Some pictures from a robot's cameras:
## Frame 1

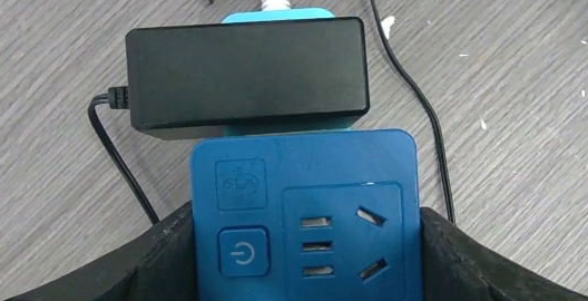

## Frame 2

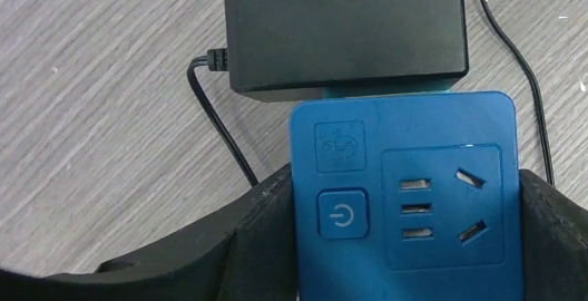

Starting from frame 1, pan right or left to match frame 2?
left

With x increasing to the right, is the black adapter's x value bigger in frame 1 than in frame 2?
no

